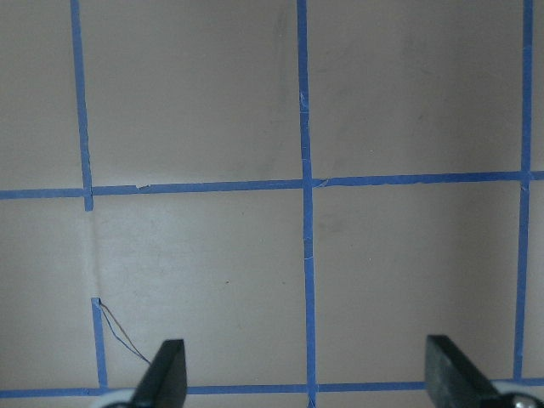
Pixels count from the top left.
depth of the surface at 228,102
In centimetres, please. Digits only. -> 42.9
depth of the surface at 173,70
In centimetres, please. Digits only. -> 42.7
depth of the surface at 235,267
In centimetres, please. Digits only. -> 44.8
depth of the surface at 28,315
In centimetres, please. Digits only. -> 46.0
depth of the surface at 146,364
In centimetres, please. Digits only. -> 46.3
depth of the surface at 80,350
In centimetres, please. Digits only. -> 46.3
